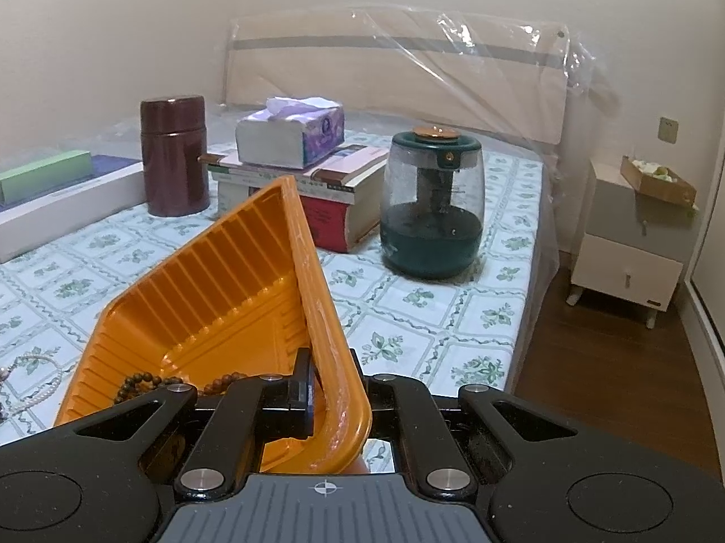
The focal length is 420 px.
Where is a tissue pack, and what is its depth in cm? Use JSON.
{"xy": [292, 139], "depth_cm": 48.6}
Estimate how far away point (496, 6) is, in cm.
129.9
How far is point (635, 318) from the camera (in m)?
1.233
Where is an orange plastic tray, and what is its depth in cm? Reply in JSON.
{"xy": [213, 312], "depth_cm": 33.7}
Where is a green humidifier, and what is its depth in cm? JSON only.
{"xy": [432, 206], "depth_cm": 43.6}
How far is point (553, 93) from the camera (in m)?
1.260
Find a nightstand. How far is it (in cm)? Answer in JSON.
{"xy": [629, 252], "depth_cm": 111.1}
